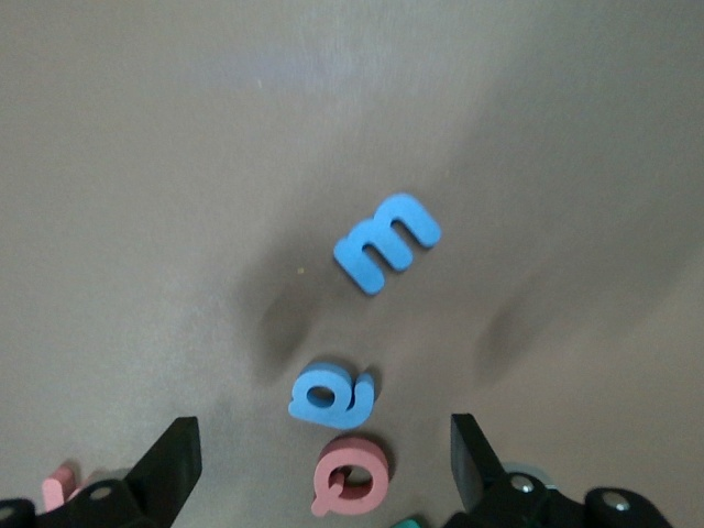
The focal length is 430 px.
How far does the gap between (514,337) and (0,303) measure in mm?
213

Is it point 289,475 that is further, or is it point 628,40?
point 289,475

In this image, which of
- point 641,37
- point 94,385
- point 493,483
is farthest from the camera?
point 94,385

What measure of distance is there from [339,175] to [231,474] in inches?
5.51

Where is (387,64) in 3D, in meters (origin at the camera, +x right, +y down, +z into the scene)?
(0.012, -0.073, 0.154)

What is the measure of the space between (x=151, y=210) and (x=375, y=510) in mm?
162

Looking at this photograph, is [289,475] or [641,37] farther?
[289,475]

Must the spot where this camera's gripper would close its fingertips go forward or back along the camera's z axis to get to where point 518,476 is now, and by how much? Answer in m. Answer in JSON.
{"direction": "back", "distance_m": 0.058}

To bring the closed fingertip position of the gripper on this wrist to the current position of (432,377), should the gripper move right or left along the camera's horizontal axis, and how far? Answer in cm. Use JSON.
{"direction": "right", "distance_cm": 4.4}

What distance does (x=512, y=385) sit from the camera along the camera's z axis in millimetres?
177

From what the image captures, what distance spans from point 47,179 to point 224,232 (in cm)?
7.2

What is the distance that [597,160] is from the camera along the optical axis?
15.8 cm

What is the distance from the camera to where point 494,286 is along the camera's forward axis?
16.9 centimetres

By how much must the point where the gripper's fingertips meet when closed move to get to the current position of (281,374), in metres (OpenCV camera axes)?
(-0.020, -0.014, 0.016)

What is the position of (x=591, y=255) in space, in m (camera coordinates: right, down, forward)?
(0.093, -0.004, 0.165)

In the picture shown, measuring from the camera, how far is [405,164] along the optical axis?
6.33 inches

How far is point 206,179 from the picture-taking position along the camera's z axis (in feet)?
0.54

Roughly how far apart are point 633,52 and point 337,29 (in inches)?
4.18

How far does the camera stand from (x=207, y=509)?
0.19 meters

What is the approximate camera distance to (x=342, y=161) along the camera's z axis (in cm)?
16.1

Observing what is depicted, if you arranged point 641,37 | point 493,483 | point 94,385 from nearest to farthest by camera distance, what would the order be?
1. point 493,483
2. point 641,37
3. point 94,385

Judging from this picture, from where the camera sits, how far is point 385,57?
6.03 inches

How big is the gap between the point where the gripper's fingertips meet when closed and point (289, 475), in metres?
0.05

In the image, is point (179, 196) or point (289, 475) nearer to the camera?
point (179, 196)

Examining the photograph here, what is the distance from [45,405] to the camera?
185mm

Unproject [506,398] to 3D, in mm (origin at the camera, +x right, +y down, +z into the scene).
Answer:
(64, 56, 178)

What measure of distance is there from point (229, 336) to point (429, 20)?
14.3 cm
